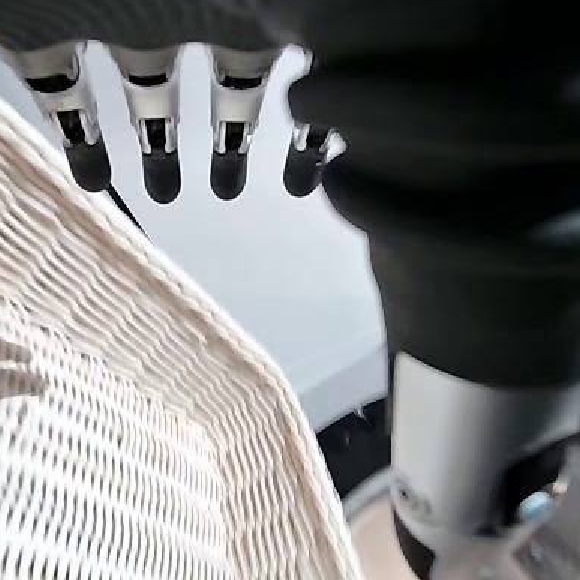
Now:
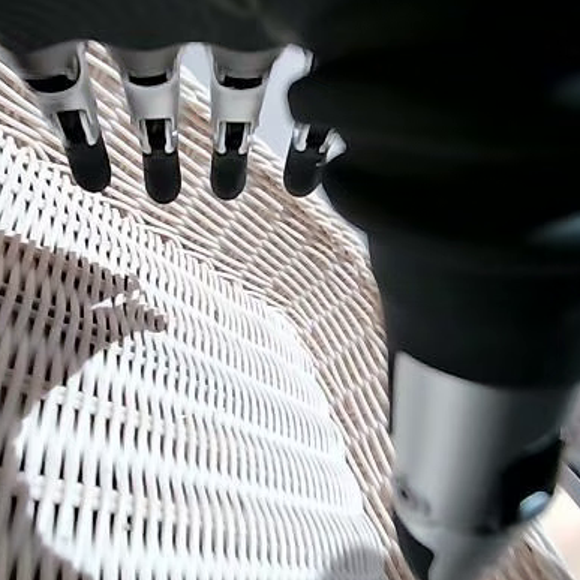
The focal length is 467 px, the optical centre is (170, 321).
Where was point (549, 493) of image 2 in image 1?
on the gripper
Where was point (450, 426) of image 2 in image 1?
on the gripper
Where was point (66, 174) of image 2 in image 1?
out of view
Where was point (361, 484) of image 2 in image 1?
out of view
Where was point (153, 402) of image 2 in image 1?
[27, 550]
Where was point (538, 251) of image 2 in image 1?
on the gripper
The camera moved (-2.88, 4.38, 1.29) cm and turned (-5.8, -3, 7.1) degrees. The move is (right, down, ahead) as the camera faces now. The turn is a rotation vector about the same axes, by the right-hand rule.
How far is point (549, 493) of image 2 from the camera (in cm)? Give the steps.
Same point in image 1: it moves with the camera, so can't triangulate
Depth by eye ≈ 6.7 cm
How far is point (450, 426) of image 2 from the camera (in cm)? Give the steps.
Same point in image 1: it moves with the camera, so can't triangulate
Depth by eye ≈ 6.3 cm
